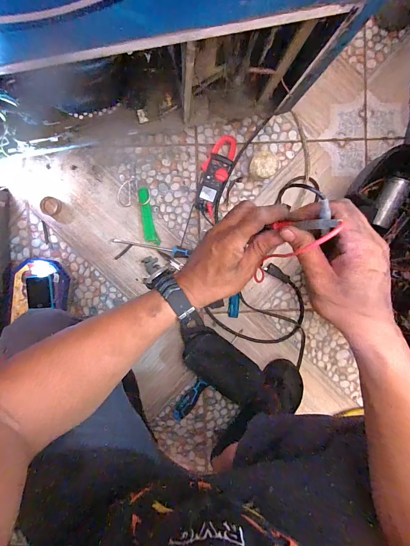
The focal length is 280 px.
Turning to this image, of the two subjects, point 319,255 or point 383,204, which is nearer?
point 319,255

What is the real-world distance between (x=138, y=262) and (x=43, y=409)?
0.418 metres

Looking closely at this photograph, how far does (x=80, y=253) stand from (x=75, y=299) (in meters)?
0.111

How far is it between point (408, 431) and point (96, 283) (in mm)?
590

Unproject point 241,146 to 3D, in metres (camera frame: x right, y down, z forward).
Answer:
(0.082, -0.297, 0.640)

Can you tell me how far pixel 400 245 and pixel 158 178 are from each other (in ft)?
1.888

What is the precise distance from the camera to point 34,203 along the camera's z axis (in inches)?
23.97

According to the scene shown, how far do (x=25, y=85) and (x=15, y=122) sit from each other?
70 millimetres

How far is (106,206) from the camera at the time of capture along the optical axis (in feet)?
2.060

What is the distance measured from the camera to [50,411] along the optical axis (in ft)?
0.870

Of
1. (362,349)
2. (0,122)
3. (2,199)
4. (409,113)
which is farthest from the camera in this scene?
(409,113)

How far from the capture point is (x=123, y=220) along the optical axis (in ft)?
2.074

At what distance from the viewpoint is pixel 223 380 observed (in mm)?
691

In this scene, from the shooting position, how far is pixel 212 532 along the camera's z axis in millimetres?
225

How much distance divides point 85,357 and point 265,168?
0.511m

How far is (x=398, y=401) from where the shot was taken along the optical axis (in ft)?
0.889

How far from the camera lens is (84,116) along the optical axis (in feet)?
1.648

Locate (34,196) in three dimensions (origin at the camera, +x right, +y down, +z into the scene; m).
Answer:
(-0.401, -0.180, 0.606)

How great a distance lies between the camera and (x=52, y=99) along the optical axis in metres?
0.467

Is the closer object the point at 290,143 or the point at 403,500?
the point at 403,500

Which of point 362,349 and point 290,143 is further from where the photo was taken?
point 290,143

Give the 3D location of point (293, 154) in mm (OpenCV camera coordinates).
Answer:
(207, -280, 658)

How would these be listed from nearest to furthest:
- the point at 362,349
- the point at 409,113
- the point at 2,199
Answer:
1. the point at 362,349
2. the point at 2,199
3. the point at 409,113
